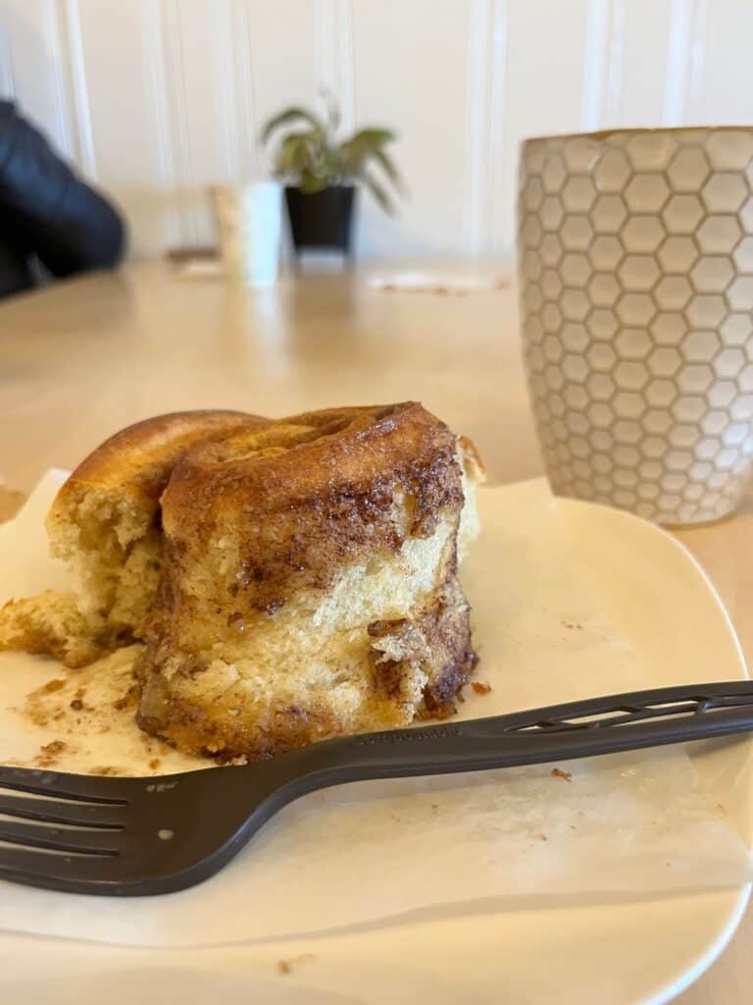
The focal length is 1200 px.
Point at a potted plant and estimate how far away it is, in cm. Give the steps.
Location: (328, 174)
Edges: (325, 95), (344, 252)
Apparent size = sqrt((344 - 325)**2 + (252 - 95)**2) = 158 px
Real size ~ 17.4 cm
Distance from the camera = focal length * real size / apparent size = 1200 * 17.4 / 158 = 132.2 cm
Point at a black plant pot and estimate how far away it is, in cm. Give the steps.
Location: (322, 217)
Edges: (287, 212), (351, 220)
Apparent size = sqrt((351 - 287)**2 + (220 - 212)**2) = 64 px
Real size ~ 7.2 cm
Distance from the camera = focal length * real size / apparent size = 1200 * 7.2 / 64 = 135.0 cm
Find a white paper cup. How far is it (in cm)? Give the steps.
Location: (250, 232)
Edges: (245, 185), (255, 286)
Apparent size = sqrt((255 - 245)**2 + (286 - 185)**2) = 101 px
Real size ~ 10.1 cm
Distance from the camera = focal length * real size / apparent size = 1200 * 10.1 / 101 = 120.0 cm
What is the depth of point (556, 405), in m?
0.68
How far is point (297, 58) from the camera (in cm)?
140.1
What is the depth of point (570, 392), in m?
0.68
